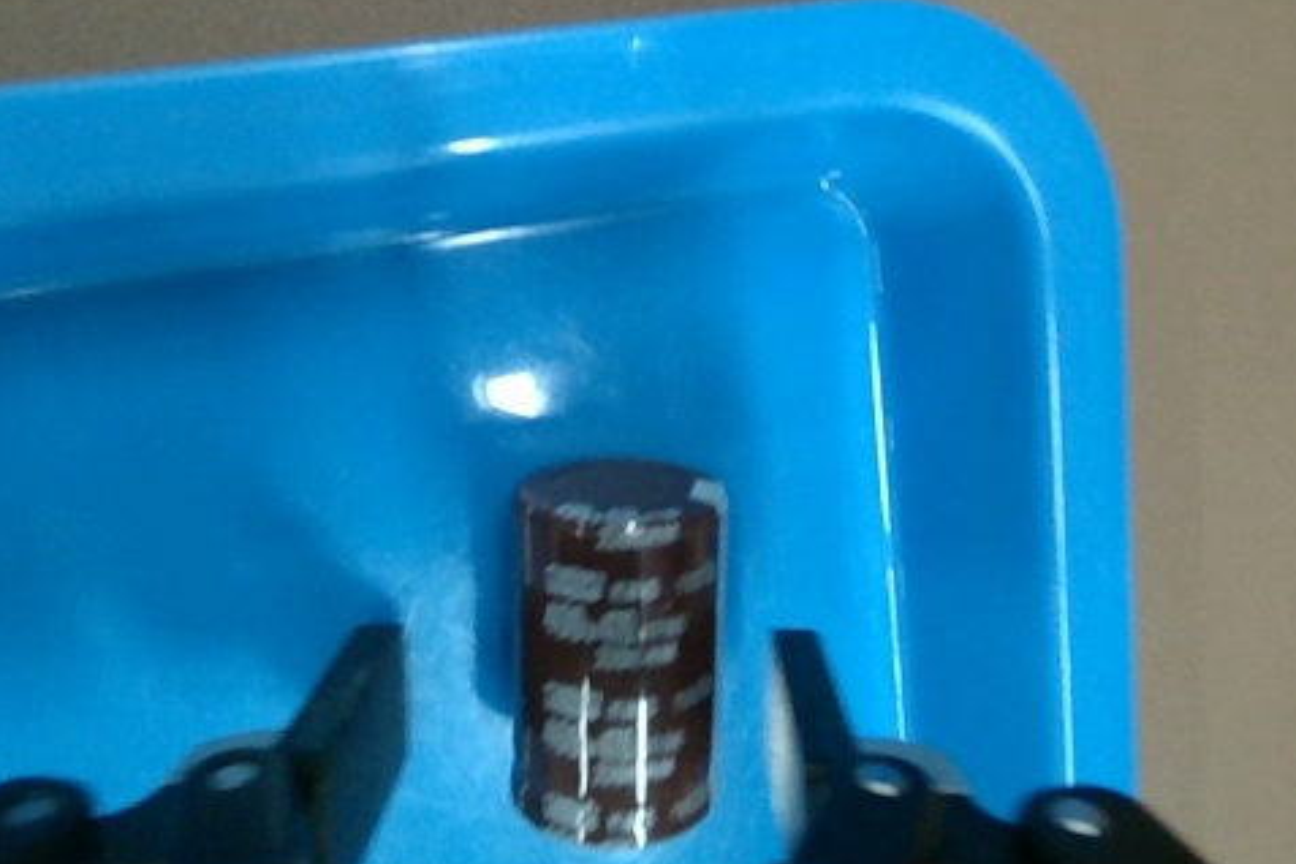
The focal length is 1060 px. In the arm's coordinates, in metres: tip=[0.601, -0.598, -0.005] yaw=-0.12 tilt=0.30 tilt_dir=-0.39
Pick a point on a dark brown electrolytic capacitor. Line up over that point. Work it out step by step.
Dark brown electrolytic capacitor: at (618, 656)
Spot straight below the gripper: (583, 719)
Gap right in the image ≈ 0.000 m
Gap up in the image ≈ 0.022 m
Image right, in the arm's axes = (cos(yaw), sin(yaw)) = (cos(-0.12), sin(-0.12)) = (0.993, -0.120)
Image up, in the arm's axes = (-sin(yaw), cos(yaw)) = (0.120, 0.993)
Move = gap right × image right + gap up × image up = 0.000 × (0.993, -0.120) + 0.022 × (0.120, 0.993) = (0.003, 0.022) m
Target = tip + move = (0.601, -0.598) + (0.003, 0.022) = (0.604, -0.576) m
Distance to move = √(0.003² + 0.022²) = 0.022 m
Lined up before moving (within 0.02 m)? 0.022 ≥ 0.02, so no
